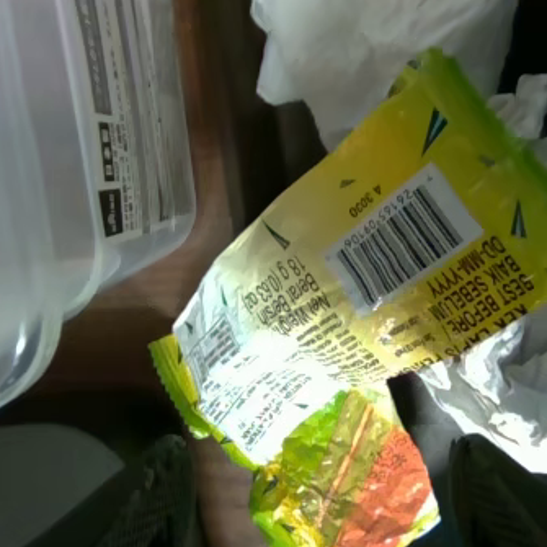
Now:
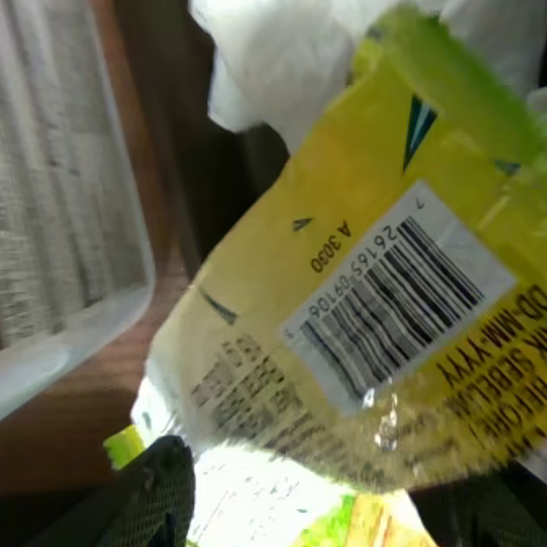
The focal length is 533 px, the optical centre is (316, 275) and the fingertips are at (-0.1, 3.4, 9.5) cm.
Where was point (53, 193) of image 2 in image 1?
[149, 133]
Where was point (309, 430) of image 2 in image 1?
[331, 327]
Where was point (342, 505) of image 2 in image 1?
[334, 402]
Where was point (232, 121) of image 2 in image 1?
[274, 97]
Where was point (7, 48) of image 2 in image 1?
[130, 24]
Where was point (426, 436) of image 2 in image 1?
[413, 332]
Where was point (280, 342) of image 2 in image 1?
[319, 262]
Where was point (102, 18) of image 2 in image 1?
[180, 9]
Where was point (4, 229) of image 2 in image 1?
[126, 150]
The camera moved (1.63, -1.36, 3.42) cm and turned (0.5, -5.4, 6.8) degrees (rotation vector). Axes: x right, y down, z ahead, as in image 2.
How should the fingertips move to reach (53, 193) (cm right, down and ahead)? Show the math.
In image 1: (149, 133)
Lens distortion: small
Without the rotation = (149, 133) rotated by (-0.5, 5.4, -6.8) degrees = (188, 159)
Parallax in x = 188 − 53 = 135 px
Pixels from centre = 188 − 316 = -128 px
Depth = (focal length × move right − pixels from centre × move ahead) / parallax = (533 × 1.63 − (-128) × 3.42) / 135 = (868.79 − (-437.76)) / 135 = 1306.55 / 135 = 9.7 cm
Right of the camera = (x − centre x) × depth / focal length = (53 − 316) × 9.7 / 533 = -4.8 cm
Down from the camera = (y − centre y) × depth / focal length = (193 − 275) × 9.7 / 533 = -1.5 cm
From the fingertips = (right, down, depth) − fingertips = (-4.8, -1.5, 9.7) − (-0.1, 3.4, 9.5) = (-4.7, -4.9, 0.2) cm
Between the fingers? no
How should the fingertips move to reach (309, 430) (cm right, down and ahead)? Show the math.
In image 1: (331, 327)
Lens distortion: small
Without the rotation = (331, 327) rotated by (-0.5, 5.4, -6.8) degrees = (388, 327)
Parallax in y = 327 − 430 = -103 px
Pixels from centre = 327 − 275 = 52 px
Depth = (focal length × move down − pixels from centre × move ahead) / parallax = (533 × (-1.36) − 52 × 3.42) / (-103) = (-724.88 − 177.84) / (-103) = -902.72 / (-103) = 8.8 cm
Right of the camera = (x − centre x) × depth / focal length = (309 − 316) × 8.8 / 533 = -0.1 cm
Down from the camera = (y − centre y) × depth / focal length = (430 − 275) × 8.8 / 533 = 2.6 cm
From the fingertips = (right, down, depth) − fingertips = (-0.1, 2.6, 8.8) − (-0.1, 3.4, 9.5) = (0.0, -0.8, -0.7) cm
Between the fingers? maybe
